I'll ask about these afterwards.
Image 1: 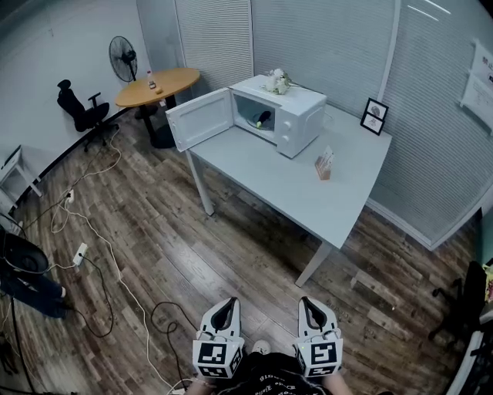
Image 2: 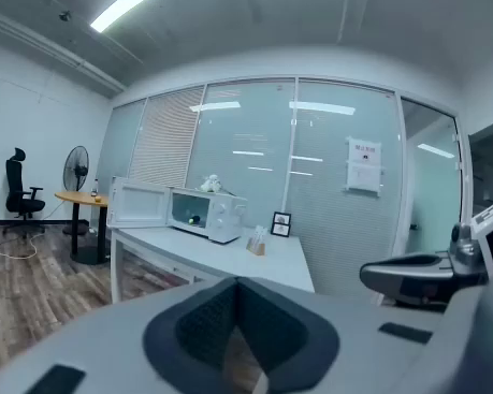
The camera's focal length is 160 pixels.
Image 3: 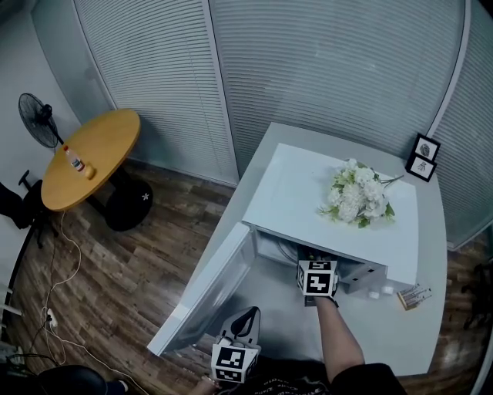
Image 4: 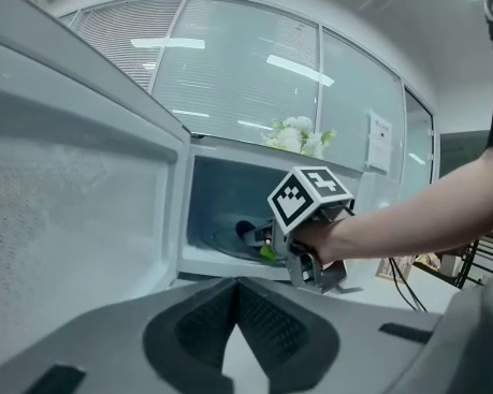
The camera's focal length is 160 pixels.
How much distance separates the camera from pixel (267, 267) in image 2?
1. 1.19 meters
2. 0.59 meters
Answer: 2
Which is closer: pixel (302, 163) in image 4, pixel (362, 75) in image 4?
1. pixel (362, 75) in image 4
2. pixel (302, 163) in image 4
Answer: 2
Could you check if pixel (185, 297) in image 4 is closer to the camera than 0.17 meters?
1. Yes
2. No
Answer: 1
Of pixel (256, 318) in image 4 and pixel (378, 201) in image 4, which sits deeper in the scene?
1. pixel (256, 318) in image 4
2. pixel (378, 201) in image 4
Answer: 2
